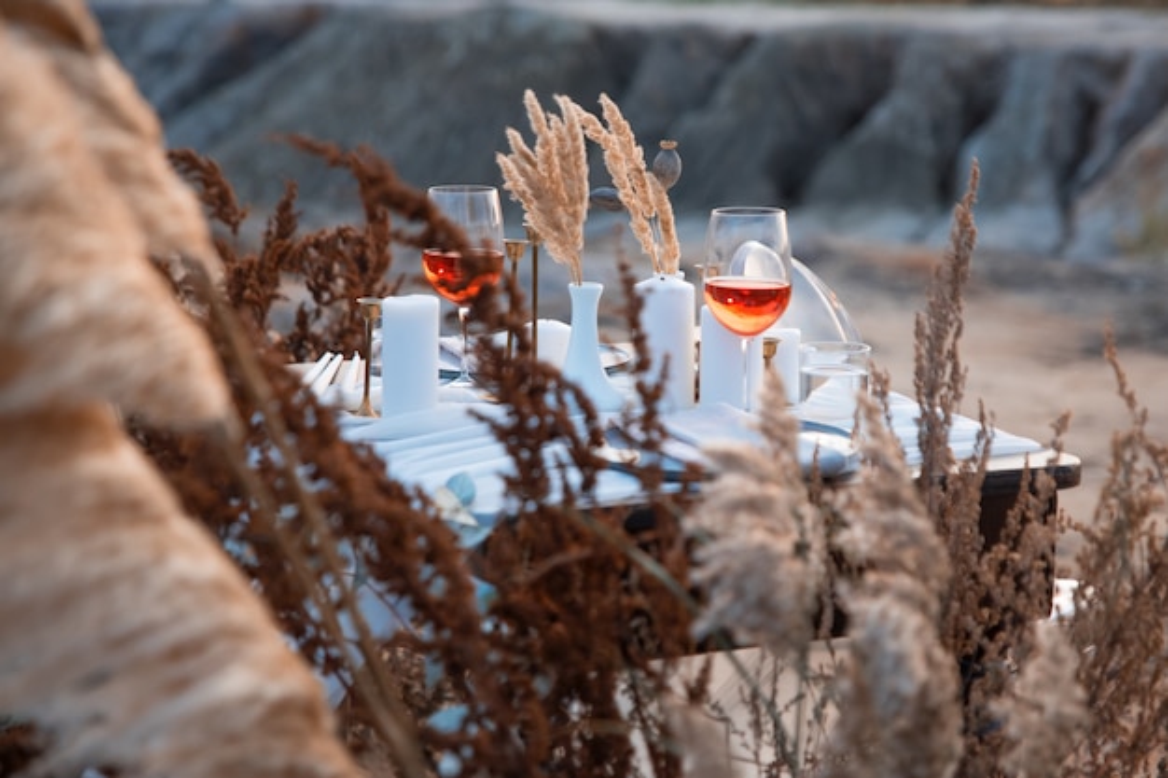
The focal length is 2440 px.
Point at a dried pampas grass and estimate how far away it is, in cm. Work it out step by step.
Location: (551, 180)
Opposite edges: (530, 90), (573, 282)
Apparent span = √((573 − 530)² + (282 − 90)²) = 197 px
Real span ≈ 20.3 cm
Depth = focal length × real span / apparent span = 2440 × 20.3 / 197 = 251.4 cm
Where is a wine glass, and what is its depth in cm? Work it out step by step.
Location: (747, 273)
Opposite edges: (747, 208), (747, 409)
Apparent span = 409 − 208 = 201 px
Real span ≈ 21.9 cm
Depth = focal length × real span / apparent span = 2440 × 21.9 / 201 = 265.9 cm
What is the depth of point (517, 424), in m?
1.756
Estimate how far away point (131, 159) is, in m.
1.360
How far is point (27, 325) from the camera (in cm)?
129.8
